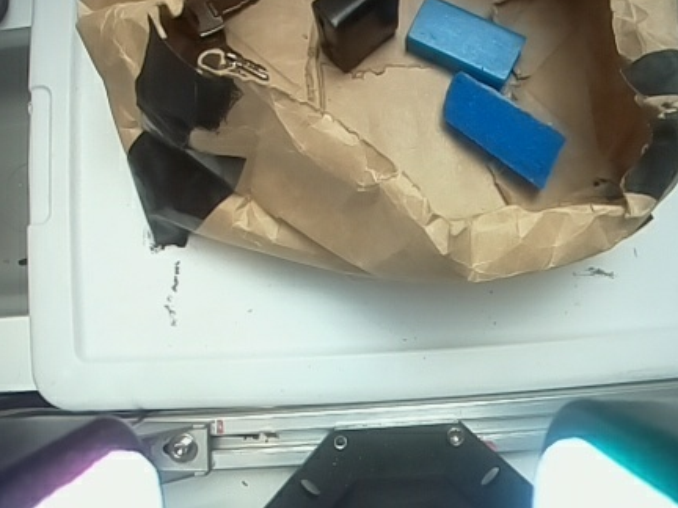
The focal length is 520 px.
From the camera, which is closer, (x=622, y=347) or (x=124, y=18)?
(x=124, y=18)

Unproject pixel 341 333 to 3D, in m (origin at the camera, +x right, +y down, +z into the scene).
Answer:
(0.001, 0.047, 0.307)

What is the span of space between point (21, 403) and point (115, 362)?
0.079m

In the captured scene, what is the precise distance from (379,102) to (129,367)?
22.1cm

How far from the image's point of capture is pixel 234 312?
0.309m

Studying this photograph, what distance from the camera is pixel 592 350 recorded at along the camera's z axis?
0.305 m

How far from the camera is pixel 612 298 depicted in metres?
0.309

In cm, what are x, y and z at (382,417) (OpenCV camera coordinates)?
(2.6, 9.7, 30.4)

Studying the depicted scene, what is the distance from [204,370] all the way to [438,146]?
0.194m

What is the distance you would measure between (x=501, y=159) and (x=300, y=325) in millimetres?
151

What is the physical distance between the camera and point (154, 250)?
313 mm

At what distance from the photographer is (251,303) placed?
1.014 ft

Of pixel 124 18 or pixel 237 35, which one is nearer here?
pixel 124 18

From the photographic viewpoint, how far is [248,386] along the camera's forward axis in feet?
0.997

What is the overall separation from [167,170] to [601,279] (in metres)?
0.256

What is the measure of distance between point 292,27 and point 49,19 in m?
0.160

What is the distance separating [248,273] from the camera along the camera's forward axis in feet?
1.020

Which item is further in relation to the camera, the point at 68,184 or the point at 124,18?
the point at 68,184

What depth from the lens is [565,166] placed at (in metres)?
0.304

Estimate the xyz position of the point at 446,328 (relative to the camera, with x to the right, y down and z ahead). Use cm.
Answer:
(6.4, 4.4, 30.7)

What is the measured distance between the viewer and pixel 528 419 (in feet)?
0.996
